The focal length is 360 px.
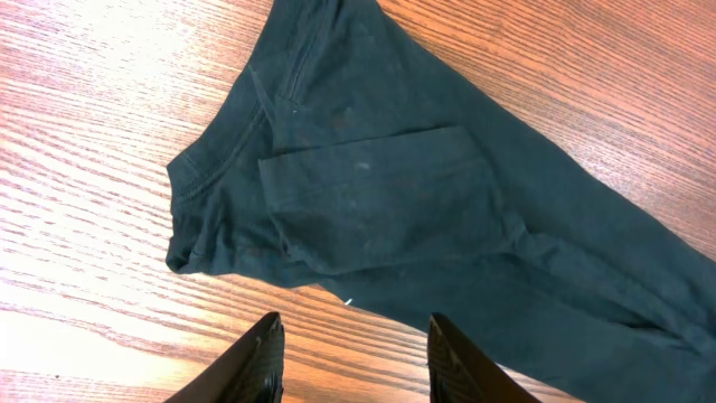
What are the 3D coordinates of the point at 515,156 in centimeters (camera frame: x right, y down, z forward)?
(10.5, -3.1, 24.3)

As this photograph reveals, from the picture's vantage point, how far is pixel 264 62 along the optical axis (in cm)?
19.9

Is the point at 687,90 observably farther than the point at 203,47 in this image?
Yes

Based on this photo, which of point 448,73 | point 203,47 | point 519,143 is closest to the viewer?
point 203,47

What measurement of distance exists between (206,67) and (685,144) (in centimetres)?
33.5

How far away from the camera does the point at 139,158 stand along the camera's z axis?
0.202m

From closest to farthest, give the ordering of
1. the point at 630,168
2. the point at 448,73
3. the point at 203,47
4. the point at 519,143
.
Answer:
the point at 203,47 < the point at 448,73 < the point at 519,143 < the point at 630,168

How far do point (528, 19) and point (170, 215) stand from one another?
0.812ft

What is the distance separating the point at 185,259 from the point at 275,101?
0.106 meters

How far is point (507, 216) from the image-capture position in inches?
9.68

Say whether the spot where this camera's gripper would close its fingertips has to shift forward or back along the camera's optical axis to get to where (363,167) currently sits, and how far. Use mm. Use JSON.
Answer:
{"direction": "forward", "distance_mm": 126}

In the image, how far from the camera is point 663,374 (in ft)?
1.055

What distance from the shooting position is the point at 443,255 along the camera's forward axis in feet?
0.788

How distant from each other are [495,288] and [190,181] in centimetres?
21.6

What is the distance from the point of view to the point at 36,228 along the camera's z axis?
0.663ft

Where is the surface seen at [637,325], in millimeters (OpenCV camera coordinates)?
(230, 102, 297)

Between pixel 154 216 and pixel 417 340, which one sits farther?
pixel 417 340

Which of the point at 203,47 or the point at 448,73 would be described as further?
the point at 448,73

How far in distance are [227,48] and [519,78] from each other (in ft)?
0.583

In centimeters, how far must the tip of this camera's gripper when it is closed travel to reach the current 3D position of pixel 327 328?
16.7

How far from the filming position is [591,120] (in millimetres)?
248

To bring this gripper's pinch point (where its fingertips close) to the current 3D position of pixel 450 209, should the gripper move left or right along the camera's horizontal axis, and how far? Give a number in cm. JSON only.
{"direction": "right", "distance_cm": 6.1}

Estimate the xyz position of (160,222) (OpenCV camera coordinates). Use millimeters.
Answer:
(-117, 12, 213)

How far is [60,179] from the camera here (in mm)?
198

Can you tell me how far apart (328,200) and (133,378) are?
0.575 ft

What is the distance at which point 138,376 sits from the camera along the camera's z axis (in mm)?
236

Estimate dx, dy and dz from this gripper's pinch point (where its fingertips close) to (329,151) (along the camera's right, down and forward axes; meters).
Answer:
(-0.017, -0.064, 0.121)
